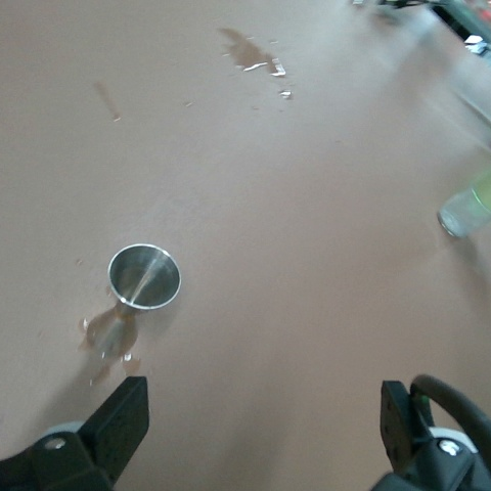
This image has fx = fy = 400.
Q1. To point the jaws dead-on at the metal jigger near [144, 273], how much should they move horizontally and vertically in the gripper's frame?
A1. left by 0.093 meters, up by 0.035 meters

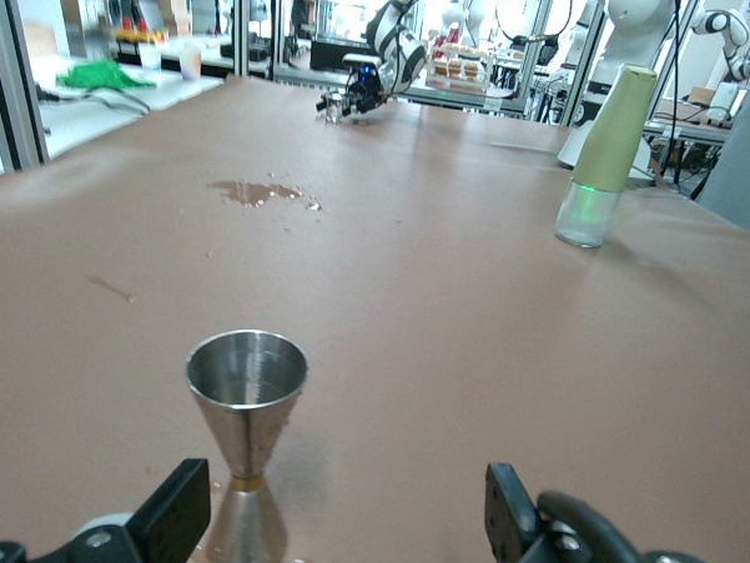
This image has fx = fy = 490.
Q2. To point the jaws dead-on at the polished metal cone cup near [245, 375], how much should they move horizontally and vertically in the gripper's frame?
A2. left by 0.048 meters, up by 0.027 meters

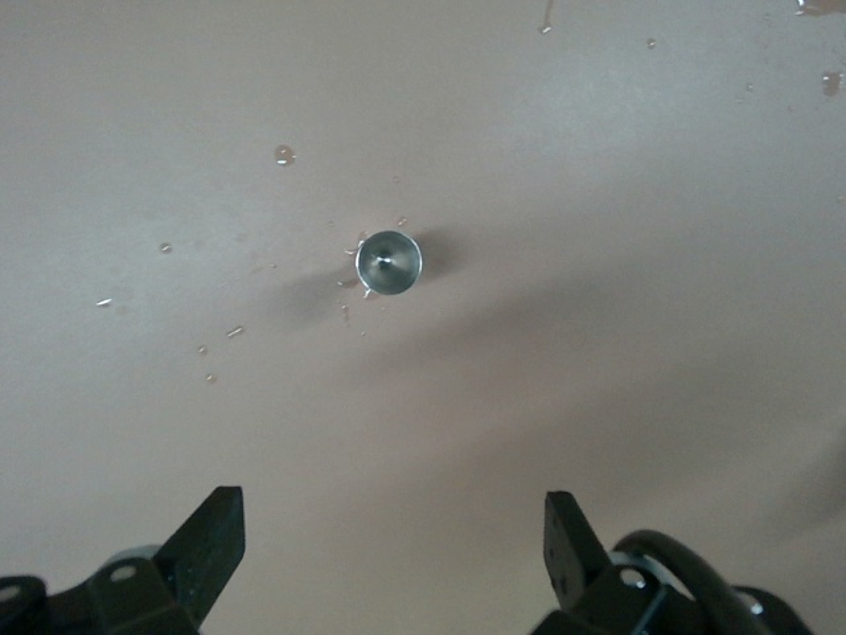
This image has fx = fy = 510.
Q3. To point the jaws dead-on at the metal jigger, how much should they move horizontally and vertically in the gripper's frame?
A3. left by 0.018 meters, up by 0.091 meters

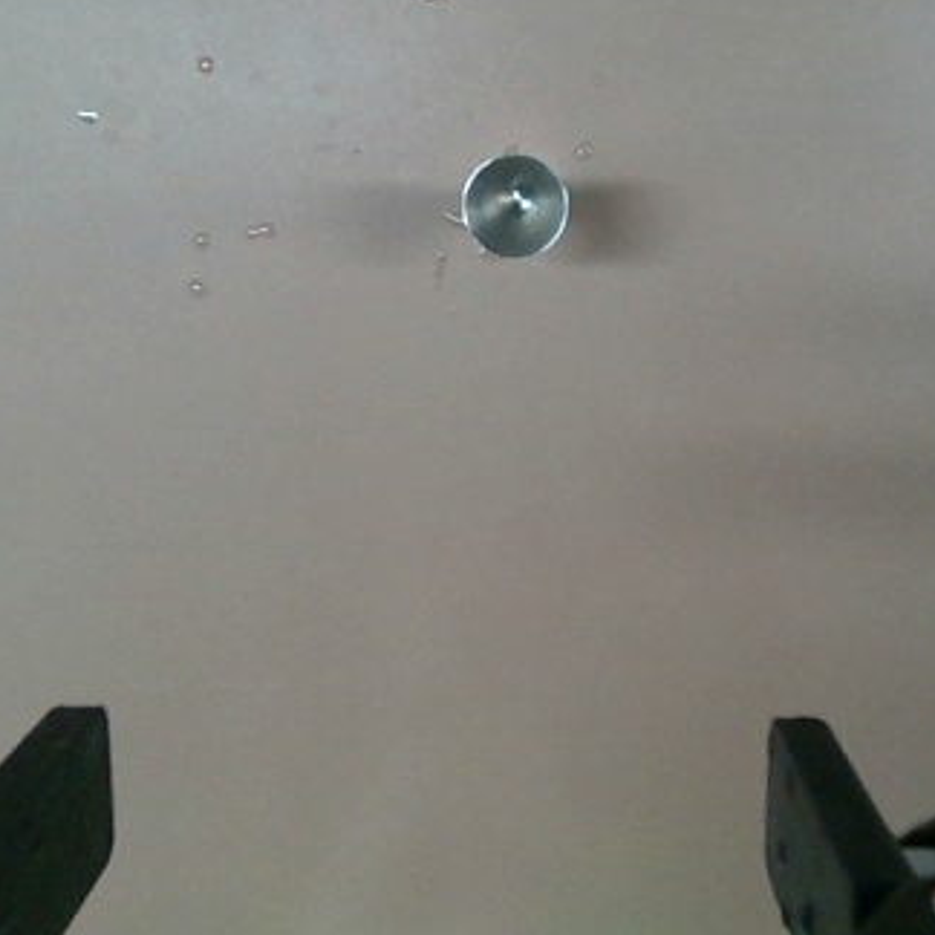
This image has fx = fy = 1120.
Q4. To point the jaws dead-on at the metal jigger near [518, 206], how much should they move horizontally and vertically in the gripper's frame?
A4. right by 0.013 meters, up by 0.097 meters

